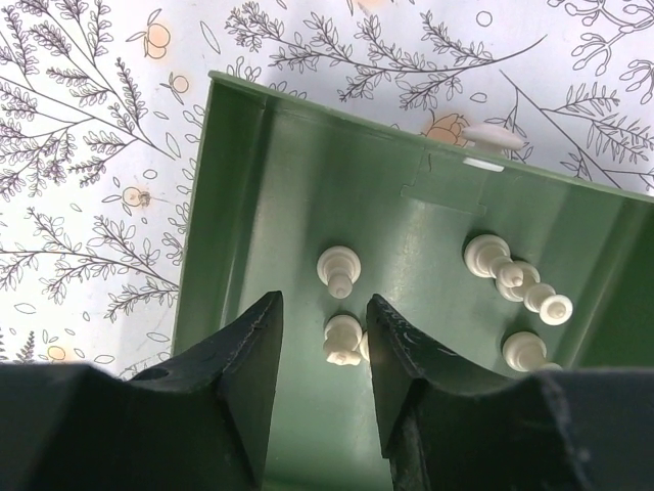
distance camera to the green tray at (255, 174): 18 centimetres
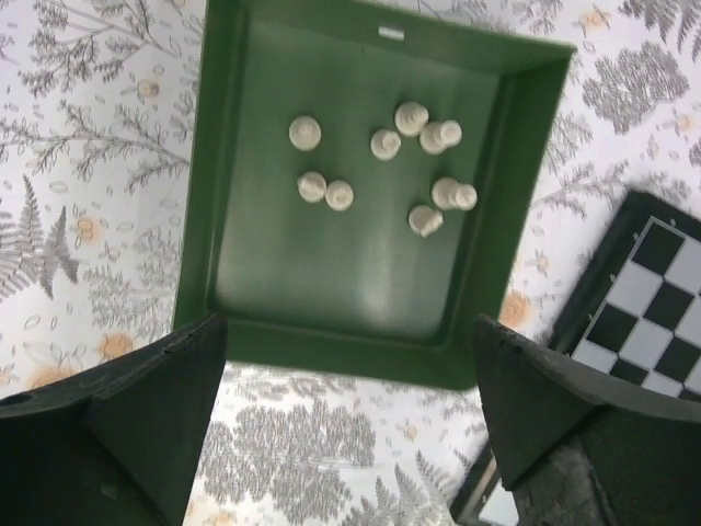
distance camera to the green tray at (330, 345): 29 centimetres
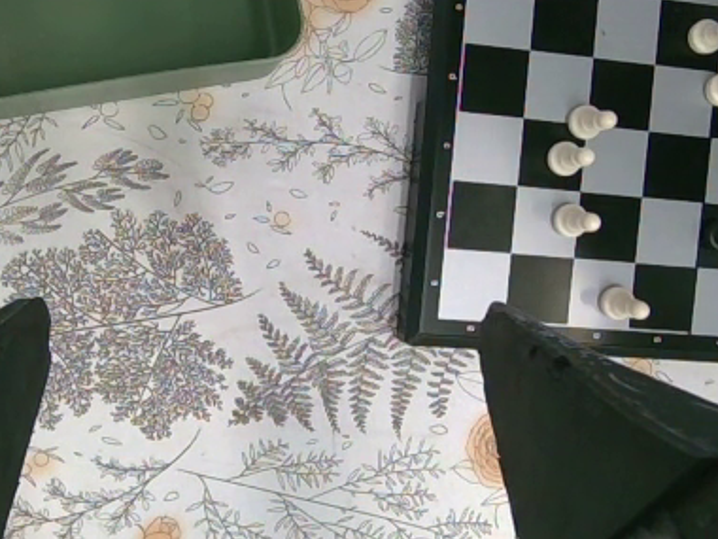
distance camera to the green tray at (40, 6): 31 centimetres
